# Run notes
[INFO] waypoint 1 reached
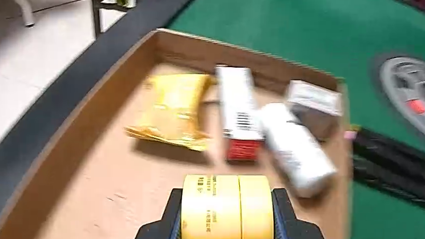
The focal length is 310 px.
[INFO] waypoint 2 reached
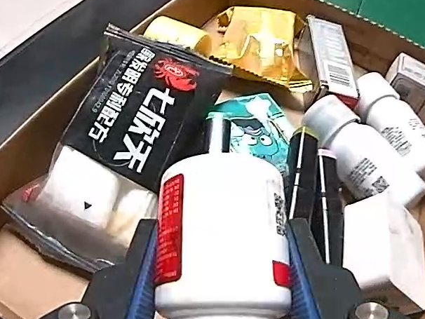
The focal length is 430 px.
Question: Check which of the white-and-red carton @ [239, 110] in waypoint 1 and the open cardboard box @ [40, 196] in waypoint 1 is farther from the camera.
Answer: The white-and-red carton

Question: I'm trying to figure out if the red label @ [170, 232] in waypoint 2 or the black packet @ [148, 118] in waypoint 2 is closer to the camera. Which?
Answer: The red label

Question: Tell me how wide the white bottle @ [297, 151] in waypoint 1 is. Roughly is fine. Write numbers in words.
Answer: Thirty-seven millimetres

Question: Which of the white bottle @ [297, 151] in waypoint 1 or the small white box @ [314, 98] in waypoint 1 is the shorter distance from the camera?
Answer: The white bottle

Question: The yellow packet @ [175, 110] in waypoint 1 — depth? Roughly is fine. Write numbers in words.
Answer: Two hundred fifty-five millimetres

